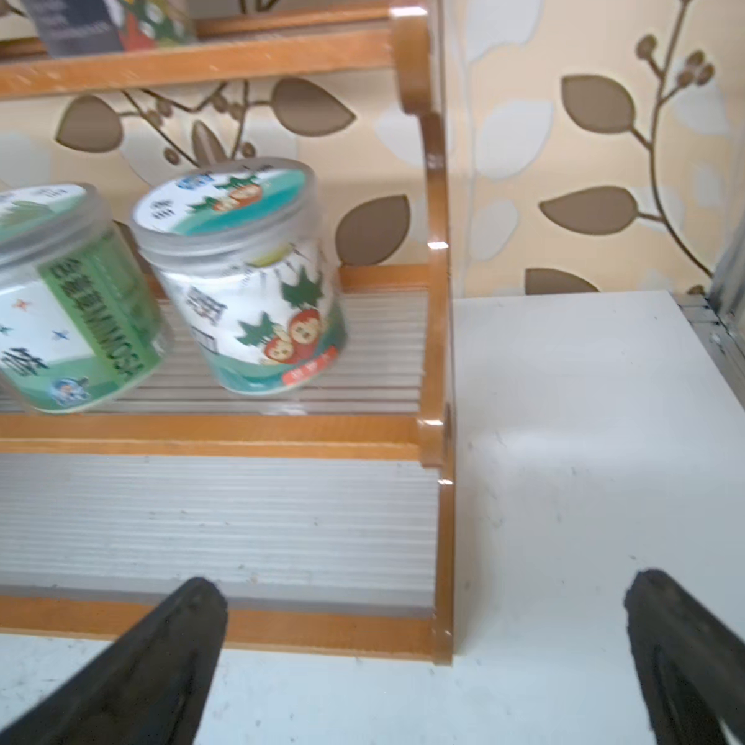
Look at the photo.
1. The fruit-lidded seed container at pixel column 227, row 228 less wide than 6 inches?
yes
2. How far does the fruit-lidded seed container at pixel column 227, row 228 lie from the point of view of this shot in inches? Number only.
6.6
